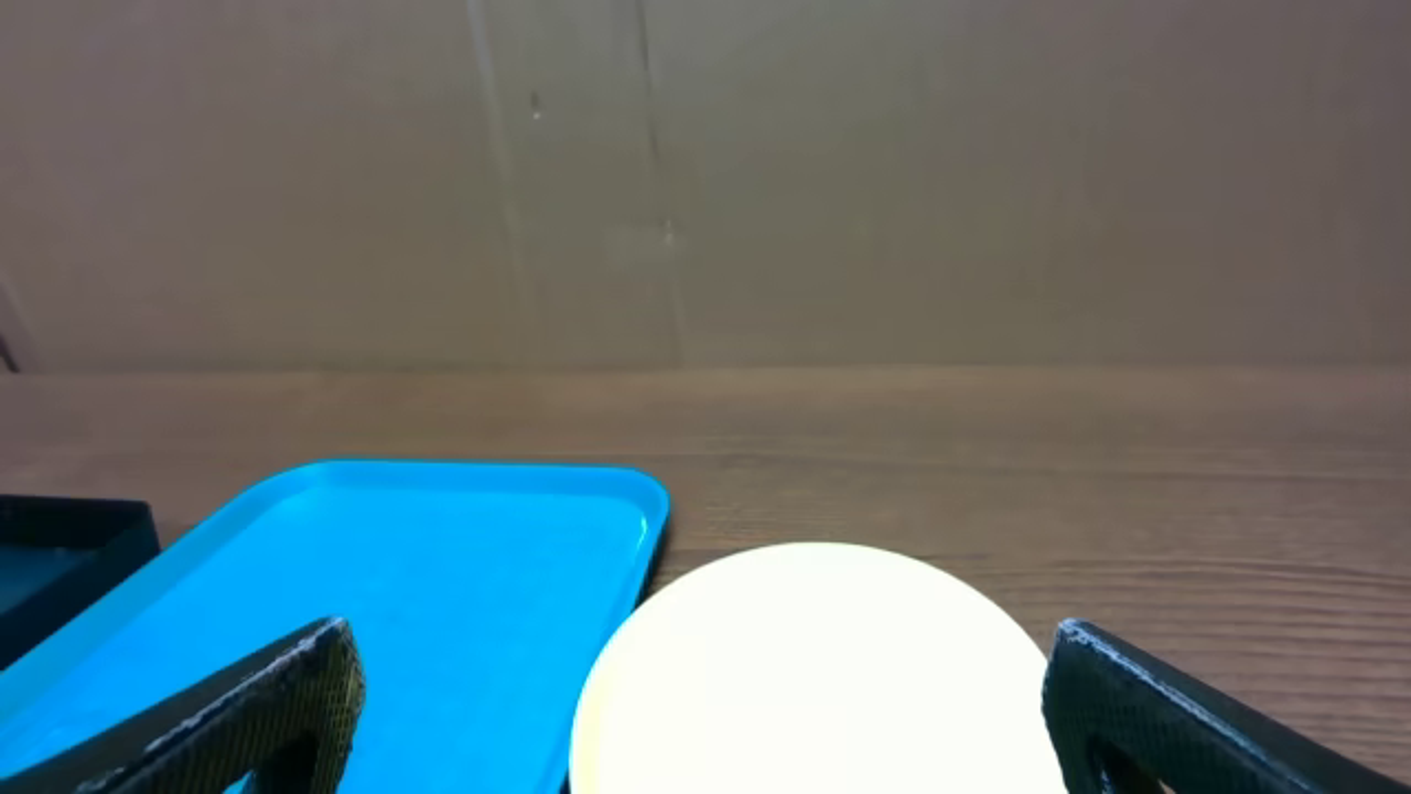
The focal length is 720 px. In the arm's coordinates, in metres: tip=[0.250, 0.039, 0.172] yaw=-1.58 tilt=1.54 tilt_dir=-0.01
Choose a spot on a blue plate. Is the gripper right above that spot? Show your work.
Blue plate: at (477, 561)
Spot straight below the gripper: below the picture
Error right in the picture ≈ -0.150 m
Error up in the picture ≈ 0.262 m
Picture right, in the arm's axes = (cos(yaw), sin(yaw)) = (cos(-1.58), sin(-1.58)) = (-0.009, -1.000)
Picture up, in the arm's axes = (-sin(yaw), cos(yaw)) = (1.000, -0.009)
Move = error right × picture right + error up × picture up = -0.150 × (-0.009, -1.000) + 0.262 × (1.000, -0.009) = (0.263, 0.148) m
Goal = tip + move = (0.250, 0.039) + (0.263, 0.148) = (0.513, 0.187) m
Distance to move = √(0.263² + 0.148²) = 0.302 m
Lined up (within 0.02 m)? 0.302 ≥ 0.02, so no
